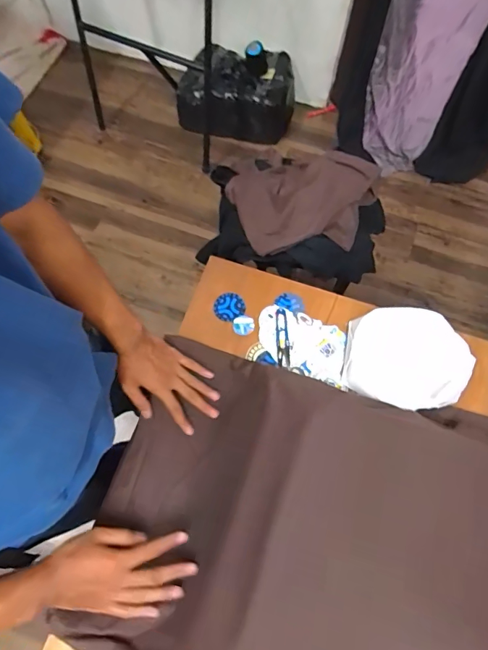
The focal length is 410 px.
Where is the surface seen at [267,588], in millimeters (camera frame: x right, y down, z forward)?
(30, 339, 531)

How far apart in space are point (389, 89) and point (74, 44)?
1484 millimetres

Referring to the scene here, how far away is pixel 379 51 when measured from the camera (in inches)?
63.12

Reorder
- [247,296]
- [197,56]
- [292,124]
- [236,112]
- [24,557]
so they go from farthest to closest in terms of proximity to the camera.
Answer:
[292,124] → [236,112] → [197,56] → [247,296] → [24,557]

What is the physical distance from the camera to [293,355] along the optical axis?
0.708 m

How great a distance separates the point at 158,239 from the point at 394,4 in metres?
1.203

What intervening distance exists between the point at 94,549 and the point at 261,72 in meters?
1.838

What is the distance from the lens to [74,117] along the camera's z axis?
1.968 meters

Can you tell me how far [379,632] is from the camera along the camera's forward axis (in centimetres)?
47.9

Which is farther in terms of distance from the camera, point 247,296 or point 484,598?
point 247,296

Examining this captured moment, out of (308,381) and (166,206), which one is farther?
(166,206)

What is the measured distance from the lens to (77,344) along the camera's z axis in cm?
43.5

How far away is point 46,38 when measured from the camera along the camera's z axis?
78.50 inches

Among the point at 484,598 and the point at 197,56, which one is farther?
the point at 197,56

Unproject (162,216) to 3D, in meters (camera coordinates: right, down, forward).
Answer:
(-0.345, -0.459, 1.750)

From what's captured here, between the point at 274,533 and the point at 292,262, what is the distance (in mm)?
615

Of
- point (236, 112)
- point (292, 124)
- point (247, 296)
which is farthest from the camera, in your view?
point (292, 124)

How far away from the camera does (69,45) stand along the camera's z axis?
1990 mm

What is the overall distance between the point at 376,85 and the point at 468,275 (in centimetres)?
85.5

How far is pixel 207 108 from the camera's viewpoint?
70.91 inches

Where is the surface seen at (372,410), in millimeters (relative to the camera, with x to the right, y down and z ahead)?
(181, 121, 580)

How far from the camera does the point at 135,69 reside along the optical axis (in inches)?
77.82

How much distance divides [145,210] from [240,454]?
1387mm
